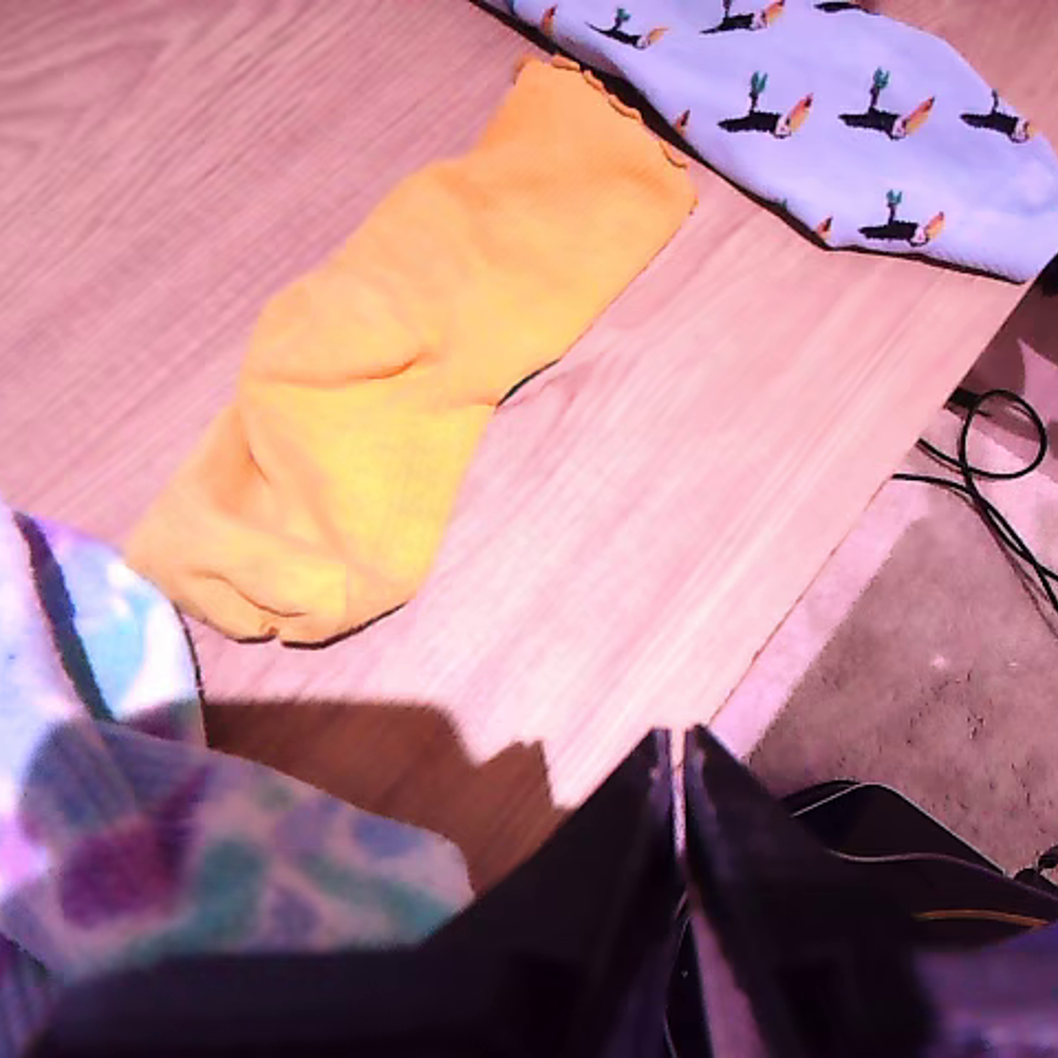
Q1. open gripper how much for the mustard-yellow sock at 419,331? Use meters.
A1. 0.067 meters.

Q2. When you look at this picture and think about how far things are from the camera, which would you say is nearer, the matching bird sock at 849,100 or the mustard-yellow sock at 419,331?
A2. The mustard-yellow sock.

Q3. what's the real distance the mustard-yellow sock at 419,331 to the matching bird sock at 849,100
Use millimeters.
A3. 175 millimeters.

